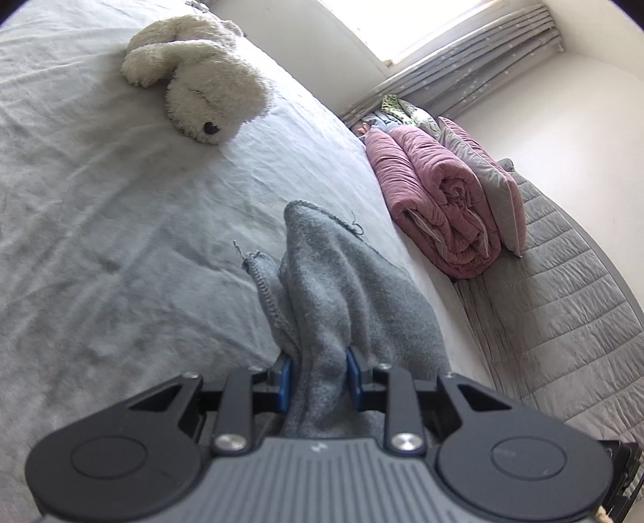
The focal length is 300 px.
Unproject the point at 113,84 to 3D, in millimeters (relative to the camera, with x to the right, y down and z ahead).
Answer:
(-242, -235, 234)

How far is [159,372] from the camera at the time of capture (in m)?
0.16

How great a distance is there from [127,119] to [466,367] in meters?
0.84

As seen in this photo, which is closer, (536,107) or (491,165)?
(491,165)

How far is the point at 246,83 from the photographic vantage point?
0.29 metres

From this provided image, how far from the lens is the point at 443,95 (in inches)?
77.08

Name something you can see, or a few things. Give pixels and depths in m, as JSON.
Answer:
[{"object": "bed", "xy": [120, 209], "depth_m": 0.191}]

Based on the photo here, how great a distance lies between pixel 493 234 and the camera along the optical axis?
100.7 centimetres

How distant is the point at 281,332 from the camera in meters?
0.14

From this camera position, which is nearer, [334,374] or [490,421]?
[490,421]

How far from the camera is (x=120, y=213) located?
0.624 ft

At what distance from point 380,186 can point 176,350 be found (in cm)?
98.9

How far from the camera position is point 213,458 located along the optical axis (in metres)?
0.06

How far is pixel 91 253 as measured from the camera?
0.516 feet

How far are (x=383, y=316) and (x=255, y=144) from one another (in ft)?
1.29

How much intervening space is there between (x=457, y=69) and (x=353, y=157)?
175.0cm

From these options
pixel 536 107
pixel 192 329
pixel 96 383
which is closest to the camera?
pixel 96 383

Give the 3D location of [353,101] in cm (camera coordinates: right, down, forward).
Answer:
(27.8, -143.8, 205.4)
